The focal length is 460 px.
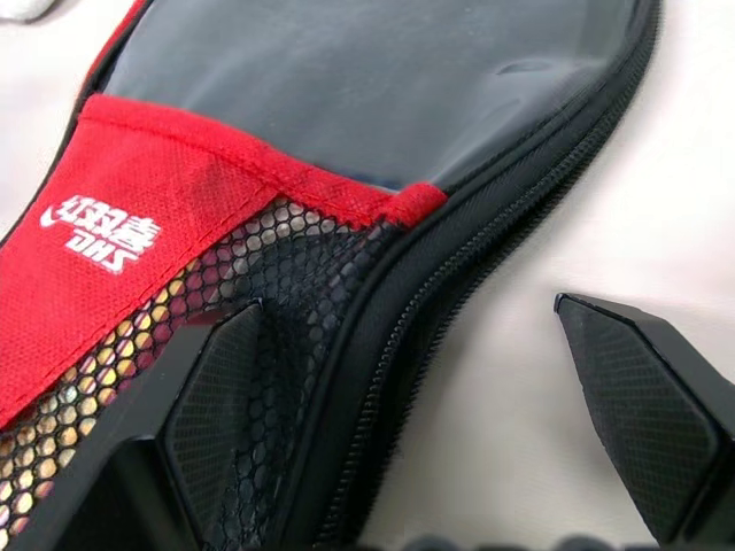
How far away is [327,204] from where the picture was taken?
0.346ft

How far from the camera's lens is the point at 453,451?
9.8 centimetres

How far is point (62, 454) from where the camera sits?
99 mm

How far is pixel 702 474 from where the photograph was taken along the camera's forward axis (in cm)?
6.0

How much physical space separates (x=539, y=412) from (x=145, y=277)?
0.096 metres

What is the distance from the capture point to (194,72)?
0.147m

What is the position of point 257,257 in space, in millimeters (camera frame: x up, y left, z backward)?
(4, 25, -107)

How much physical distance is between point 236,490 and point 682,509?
0.239 ft

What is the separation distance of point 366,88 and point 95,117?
8.6 cm

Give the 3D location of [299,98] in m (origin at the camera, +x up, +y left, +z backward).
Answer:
(0.050, 0.018, -0.127)

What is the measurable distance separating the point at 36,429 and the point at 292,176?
83 millimetres

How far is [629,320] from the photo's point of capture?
0.078 metres

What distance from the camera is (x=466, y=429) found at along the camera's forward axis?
9.9 centimetres

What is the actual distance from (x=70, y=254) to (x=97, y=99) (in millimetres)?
57

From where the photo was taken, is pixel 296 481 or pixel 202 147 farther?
pixel 202 147

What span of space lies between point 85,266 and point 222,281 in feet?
0.121

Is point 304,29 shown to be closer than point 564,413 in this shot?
No

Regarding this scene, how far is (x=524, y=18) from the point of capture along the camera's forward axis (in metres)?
0.128

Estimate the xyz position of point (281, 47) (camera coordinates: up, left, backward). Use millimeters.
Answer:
(72, 25, -143)

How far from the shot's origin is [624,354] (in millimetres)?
78
